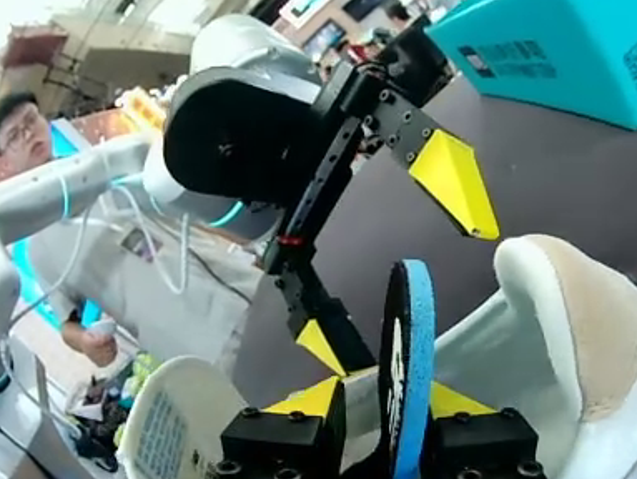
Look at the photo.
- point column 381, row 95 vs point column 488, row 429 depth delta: 8.0 cm
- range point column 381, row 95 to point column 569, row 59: 19.5 cm
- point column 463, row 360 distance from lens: 11.5 cm
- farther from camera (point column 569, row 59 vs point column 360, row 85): Point column 569, row 59
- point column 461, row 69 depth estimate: 47.2 cm
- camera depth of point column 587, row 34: 15.6 cm
